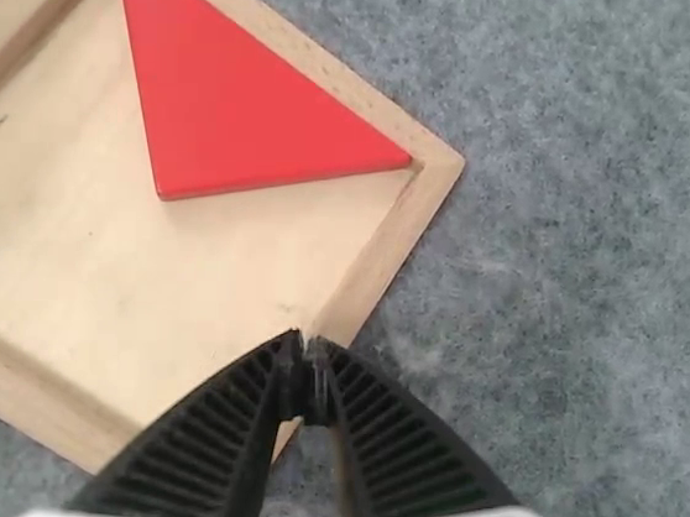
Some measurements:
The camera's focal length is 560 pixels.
The 3D distance between the tray at pixel (396, 230) and the spot at pixel (202, 106) comes to 6.1 cm.
The picture puts the tray at pixel (396, 230) at a depth of 15.4 cm.
Measured from the camera, the farther of the spot at pixel (289, 384) and the spot at pixel (681, 324) is the spot at pixel (681, 324).
Of the spot at pixel (647, 126) and the spot at pixel (298, 98), the camera is closer to the spot at pixel (298, 98).
Depth-wise, of the spot at pixel (475, 141) and the spot at pixel (25, 61), the nearer is the spot at pixel (25, 61).
The Euclidean distance from the spot at pixel (25, 61) to the spot at pixel (298, 98) measures 6.9 cm.
distance from the spot at pixel (681, 324) to the spot at pixel (647, 126) is roughly 6.6 cm
